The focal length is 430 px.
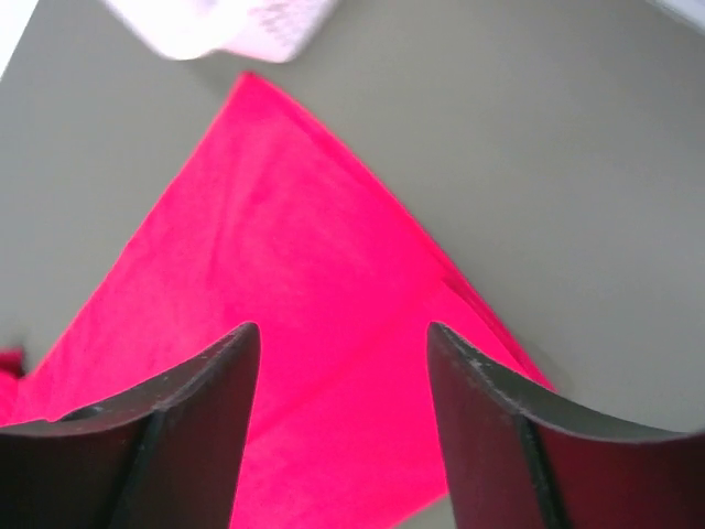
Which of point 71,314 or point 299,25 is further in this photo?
point 71,314

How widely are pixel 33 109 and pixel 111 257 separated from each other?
0.678 feet

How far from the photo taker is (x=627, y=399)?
24.1 cm

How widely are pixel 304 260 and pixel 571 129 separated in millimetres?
195

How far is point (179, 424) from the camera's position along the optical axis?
0.075 metres

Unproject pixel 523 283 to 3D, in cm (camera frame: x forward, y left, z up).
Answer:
(26.3, -10.5, -1.0)

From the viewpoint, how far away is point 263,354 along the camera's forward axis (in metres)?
0.340

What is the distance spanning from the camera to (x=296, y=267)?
0.327 metres

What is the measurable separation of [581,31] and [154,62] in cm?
35.0

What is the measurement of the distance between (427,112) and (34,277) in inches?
17.69

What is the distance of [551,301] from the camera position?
0.843 feet

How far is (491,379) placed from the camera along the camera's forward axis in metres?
0.093

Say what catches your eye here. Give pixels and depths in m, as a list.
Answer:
- crimson-pink t-shirt (277, 266): 0.335 m

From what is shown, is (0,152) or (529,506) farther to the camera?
(0,152)

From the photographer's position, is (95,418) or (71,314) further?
(71,314)

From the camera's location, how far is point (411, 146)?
11.52 inches

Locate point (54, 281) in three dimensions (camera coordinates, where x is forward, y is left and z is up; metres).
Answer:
(0.451, 0.315, -0.014)

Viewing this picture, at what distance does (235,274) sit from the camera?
35.2 centimetres
